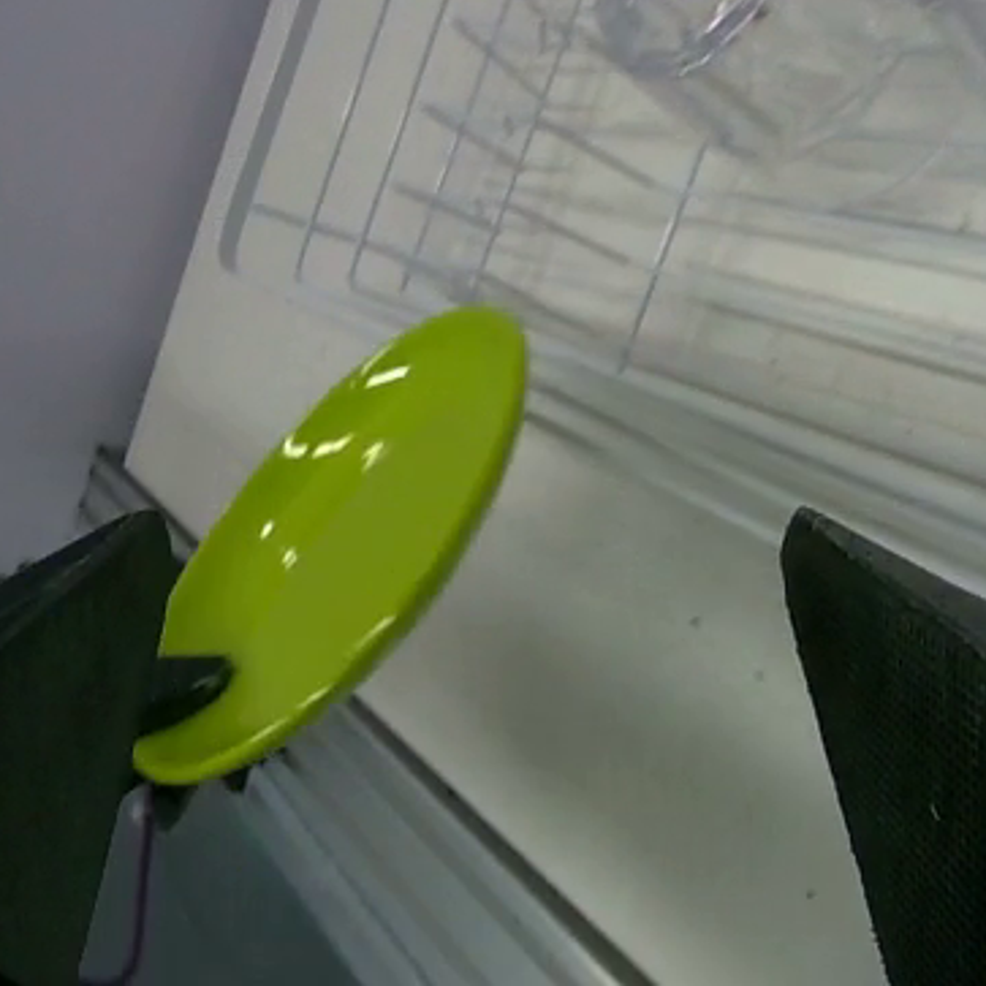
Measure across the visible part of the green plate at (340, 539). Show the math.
Real size ≈ 14.2 cm
Edge pixels: (150, 778), (515, 322)
Size in pixels = √((515 − 150)² + (778 − 322)²) = 584 px
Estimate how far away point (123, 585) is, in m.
0.122
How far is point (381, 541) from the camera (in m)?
0.277
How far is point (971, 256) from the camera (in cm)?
32.5
